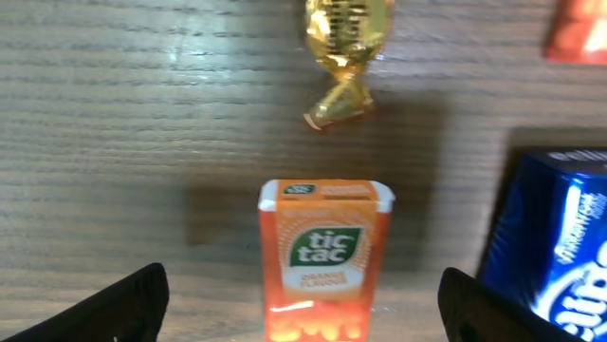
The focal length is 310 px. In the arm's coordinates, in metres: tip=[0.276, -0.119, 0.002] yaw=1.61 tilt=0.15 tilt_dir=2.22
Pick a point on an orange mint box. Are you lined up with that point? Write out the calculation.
Orange mint box: at (325, 256)
Spot straight below the gripper: (297, 283)
Offset right in the picture ≈ 0.008 m
Offset up in the picture ≈ 0.011 m
Picture right, in the arm's axes = (cos(yaw), sin(yaw)) = (cos(1.61), sin(1.61)) = (-0.039, 0.999)
Picture up, in the arm's axes = (-sin(yaw), cos(yaw)) = (-0.999, -0.039)
Move = offset right · picture right + offset up · picture up = 0.008 · (-0.039, 0.999) + 0.011 · (-0.999, -0.039) = (-0.011, 0.008) m
Goal = tip + move = (0.276, -0.119) + (-0.011, 0.008) = (0.265, -0.111) m
Distance to move = √((-0.011)² + 0.008²) = 0.014 m
Lined up (within 0.02 m)? 0.014 < 0.02, so yes
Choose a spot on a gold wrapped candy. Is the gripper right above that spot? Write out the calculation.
Gold wrapped candy: at (345, 39)
Spot straight below the gripper: (297, 283)
Offset right in the picture ≈ 0.012 m
Offset up in the picture ≈ 0.071 m
Picture right, in the arm's axes = (cos(yaw), sin(yaw)) = (cos(1.61), sin(1.61)) = (-0.039, 0.999)
Picture up, in the arm's axes = (-sin(yaw), cos(yaw)) = (-0.999, -0.039)
Move = offset right · picture right + offset up · picture up = 0.012 · (-0.039, 0.999) + 0.071 · (-0.999, -0.039) = (-0.071, 0.009) m
Goal = tip + move = (0.276, -0.119) + (-0.071, 0.009) = (0.205, -0.110) m
Distance to move = √((-0.071)² + 0.009²) = 0.072 m
Lined up (within 0.02 m)? 0.072 ≥ 0.02, so no
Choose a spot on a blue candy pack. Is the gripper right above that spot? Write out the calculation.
Blue candy pack: at (559, 247)
Spot straight below the gripper: (297, 283)
Offset right in the picture ≈ 0.070 m
Offset up in the picture ≈ 0.019 m
Picture right, in the arm's axes = (cos(yaw), sin(yaw)) = (cos(1.61), sin(1.61)) = (-0.039, 0.999)
Picture up, in the arm's axes = (-sin(yaw), cos(yaw)) = (-0.999, -0.039)
Move = offset right · picture right + offset up · picture up = 0.070 · (-0.039, 0.999) + 0.019 · (-0.999, -0.039) = (-0.022, 0.069) m
Goal = tip + move = (0.276, -0.119) + (-0.022, 0.069) = (0.254, -0.050) m
Distance to move = √((-0.022)² + 0.069²) = 0.072 m
Lined up (within 0.02 m)? 0.072 ≥ 0.02, so no
